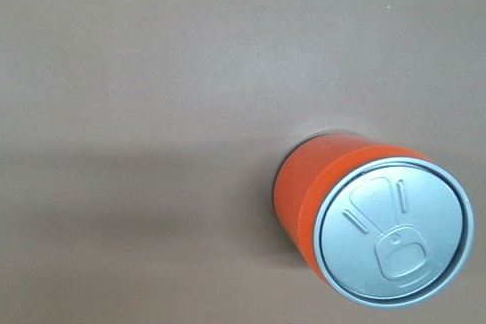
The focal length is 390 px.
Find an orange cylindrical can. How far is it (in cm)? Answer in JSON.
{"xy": [353, 194], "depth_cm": 38.7}
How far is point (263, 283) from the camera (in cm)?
63.4
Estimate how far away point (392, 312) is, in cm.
63.7
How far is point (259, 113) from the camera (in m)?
0.575
